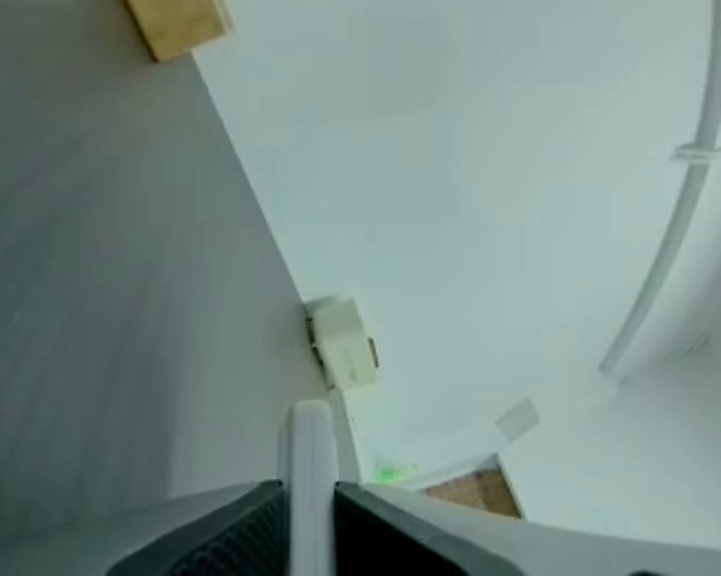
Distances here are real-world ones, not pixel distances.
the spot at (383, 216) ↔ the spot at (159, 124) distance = 21.5 inches
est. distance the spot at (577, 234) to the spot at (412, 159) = 23.1 inches
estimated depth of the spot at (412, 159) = 26.8 inches
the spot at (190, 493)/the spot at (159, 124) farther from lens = The spot at (159, 124)
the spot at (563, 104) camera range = 26.2 inches
